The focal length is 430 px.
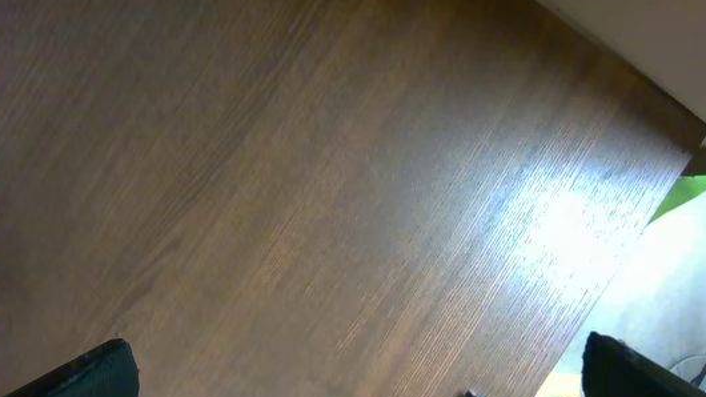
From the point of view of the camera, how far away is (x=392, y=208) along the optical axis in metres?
0.42

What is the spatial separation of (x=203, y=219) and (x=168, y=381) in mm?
160

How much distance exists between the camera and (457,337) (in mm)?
433

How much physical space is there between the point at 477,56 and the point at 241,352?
366 millimetres

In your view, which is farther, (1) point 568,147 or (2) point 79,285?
(1) point 568,147

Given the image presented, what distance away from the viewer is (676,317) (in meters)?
1.25

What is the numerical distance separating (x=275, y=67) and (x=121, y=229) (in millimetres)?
208

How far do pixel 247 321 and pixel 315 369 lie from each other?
8.2 centimetres

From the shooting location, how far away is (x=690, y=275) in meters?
1.25

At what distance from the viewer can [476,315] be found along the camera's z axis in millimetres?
435

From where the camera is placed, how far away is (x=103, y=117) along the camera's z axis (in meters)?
0.39

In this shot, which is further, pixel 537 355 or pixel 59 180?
pixel 537 355

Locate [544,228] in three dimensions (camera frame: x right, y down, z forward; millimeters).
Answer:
(192, 30, 438)

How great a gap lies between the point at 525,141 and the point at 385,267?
0.19m

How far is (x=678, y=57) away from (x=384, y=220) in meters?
0.30

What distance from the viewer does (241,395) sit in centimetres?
41.2

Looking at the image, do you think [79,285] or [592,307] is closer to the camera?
[79,285]

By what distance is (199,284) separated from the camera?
1.324ft

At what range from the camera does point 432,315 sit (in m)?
0.43

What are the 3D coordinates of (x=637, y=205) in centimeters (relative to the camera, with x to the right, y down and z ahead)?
(29.2, 0.8, 44.8)

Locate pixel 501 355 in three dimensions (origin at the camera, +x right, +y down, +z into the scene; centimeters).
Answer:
(15.1, 15.9, 43.9)
